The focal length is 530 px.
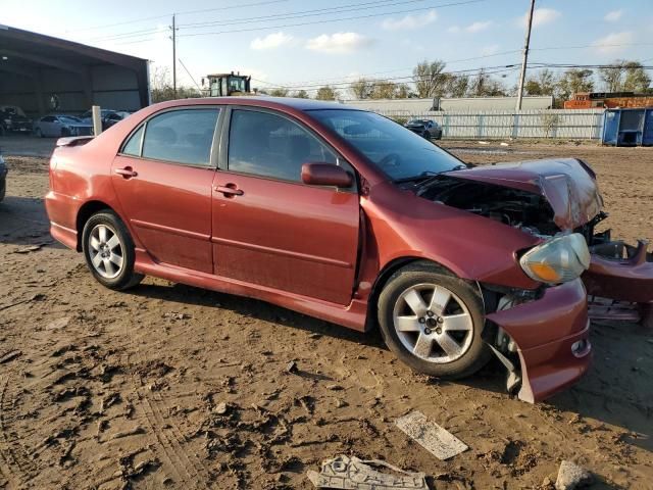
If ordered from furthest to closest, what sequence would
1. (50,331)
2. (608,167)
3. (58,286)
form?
(608,167)
(58,286)
(50,331)

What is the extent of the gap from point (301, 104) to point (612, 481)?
3.08 m

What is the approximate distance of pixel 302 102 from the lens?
416cm

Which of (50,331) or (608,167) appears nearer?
(50,331)

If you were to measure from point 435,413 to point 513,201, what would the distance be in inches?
66.1

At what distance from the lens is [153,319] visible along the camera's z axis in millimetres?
4227

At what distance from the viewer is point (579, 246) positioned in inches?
119

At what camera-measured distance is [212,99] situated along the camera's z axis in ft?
14.0

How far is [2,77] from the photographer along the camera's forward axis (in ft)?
154

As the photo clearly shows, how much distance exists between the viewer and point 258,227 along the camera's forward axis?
3.75 meters

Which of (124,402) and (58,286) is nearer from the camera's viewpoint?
(124,402)

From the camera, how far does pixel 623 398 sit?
10.2 feet

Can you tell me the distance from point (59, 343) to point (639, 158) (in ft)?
73.5

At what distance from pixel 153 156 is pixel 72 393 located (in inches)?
81.2

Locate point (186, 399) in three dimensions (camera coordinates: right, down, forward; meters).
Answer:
(-0.81, 0.90, 3.07)

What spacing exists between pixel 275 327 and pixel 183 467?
5.45 feet

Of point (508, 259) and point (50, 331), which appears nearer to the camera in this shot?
point (508, 259)

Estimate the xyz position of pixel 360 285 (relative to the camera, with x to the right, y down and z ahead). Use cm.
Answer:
(22, 26, 344)

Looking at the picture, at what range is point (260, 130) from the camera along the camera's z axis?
394 cm

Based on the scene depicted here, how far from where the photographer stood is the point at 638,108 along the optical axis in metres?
28.8

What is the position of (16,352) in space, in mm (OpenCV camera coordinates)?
(-2108, 733, 3611)

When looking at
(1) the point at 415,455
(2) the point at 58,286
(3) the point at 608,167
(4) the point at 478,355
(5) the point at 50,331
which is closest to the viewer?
(1) the point at 415,455

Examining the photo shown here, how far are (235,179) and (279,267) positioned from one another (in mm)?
739
